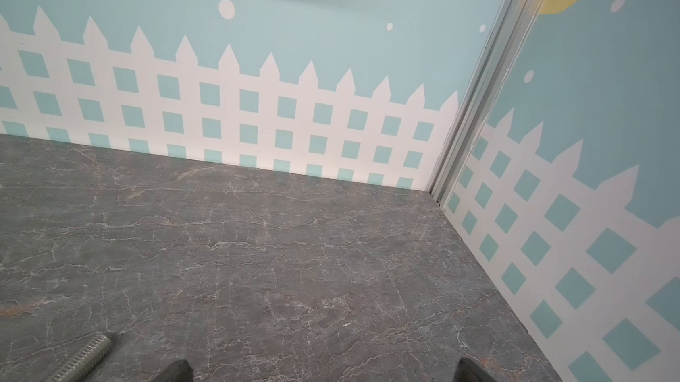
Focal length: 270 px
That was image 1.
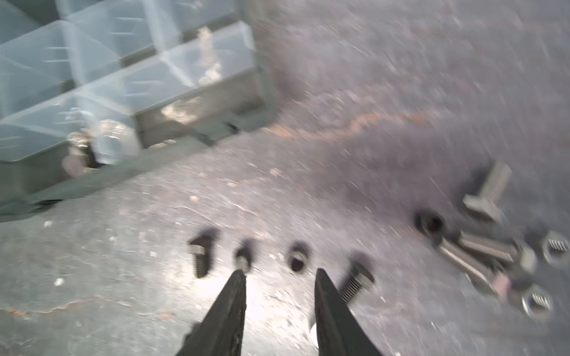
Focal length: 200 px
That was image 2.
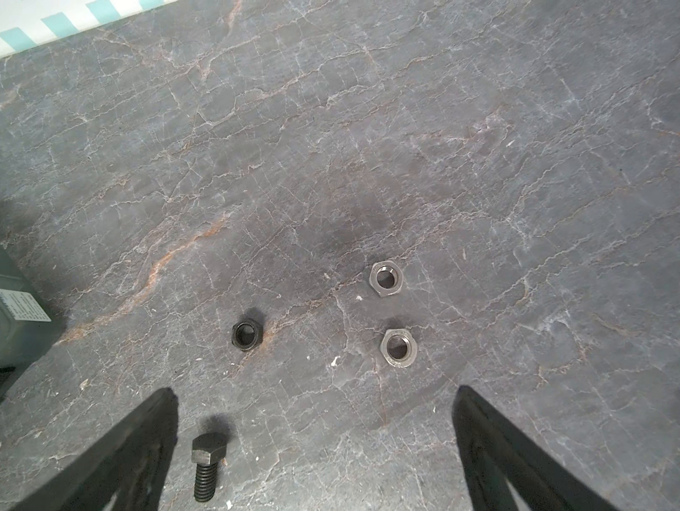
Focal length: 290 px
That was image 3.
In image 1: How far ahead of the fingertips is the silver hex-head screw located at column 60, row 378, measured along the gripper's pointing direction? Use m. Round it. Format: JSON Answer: {"value_m": 0.05}
